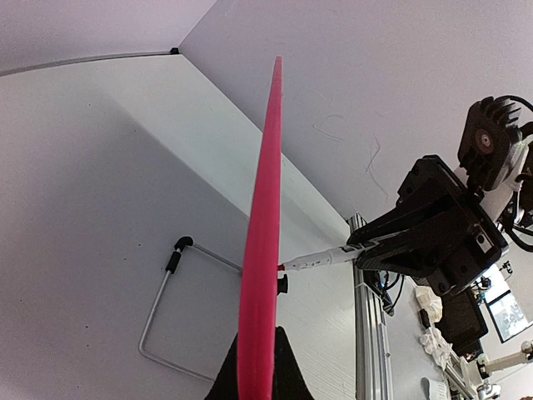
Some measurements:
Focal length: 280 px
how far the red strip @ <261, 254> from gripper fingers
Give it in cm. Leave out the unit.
5.5
